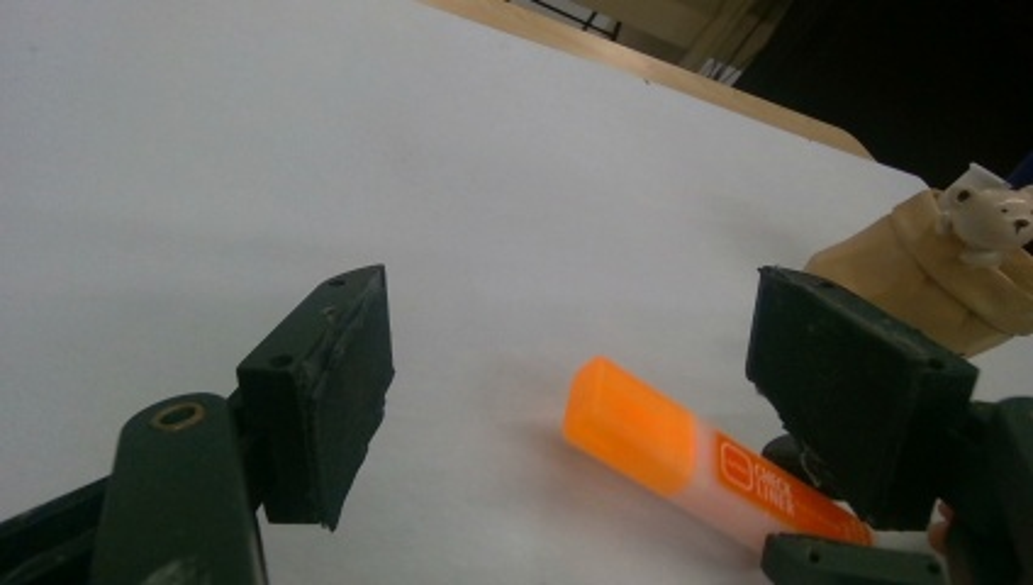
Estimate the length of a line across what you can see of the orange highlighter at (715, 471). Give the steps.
Physical size ≈ 2.4 cm
Edge pixels: (691, 510), (734, 442)
Size in pixels = √((734 - 691)² + (510 - 442)²) = 80 px
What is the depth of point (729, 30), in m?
1.628
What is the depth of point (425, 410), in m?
0.156
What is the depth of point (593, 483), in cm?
16.5
